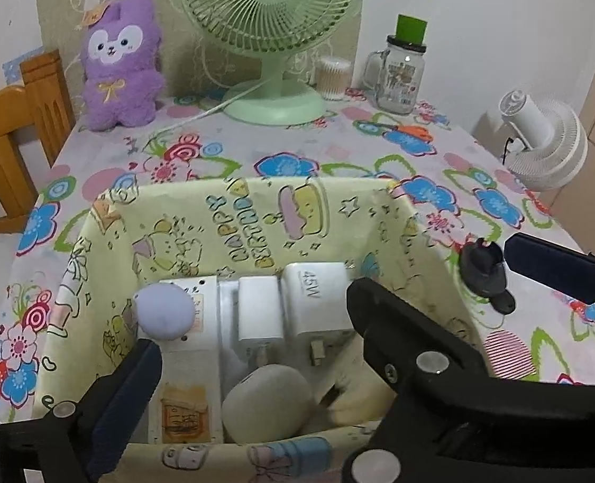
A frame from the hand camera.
How far away does the surface at (442, 121) sit from the point where this was shot? Answer: 56.5 cm
am i right that the surface at (546, 187) is further from camera than the surface at (309, 280)
Write 1 for yes and 0 for no. Answer: 1
So how far away from us is the surface at (263, 157) in this picture? Answer: 39.2 cm
Please report the distance between the lens and the surface at (472, 261). Answer: 29.0 cm
Is it more than 10 cm from the camera to the surface at (298, 305)? Write 1 for yes and 0 for no. Answer: 1
I'd like the distance from the camera to the surface at (138, 184). Answer: 33.7 cm
Please estimate how far the surface at (298, 305) lies from the surface at (472, 261). Answer: 19.3 cm
Based on this photo, what's the distance between the surface at (138, 184) and the surface at (263, 157)? Answer: 15.4 cm
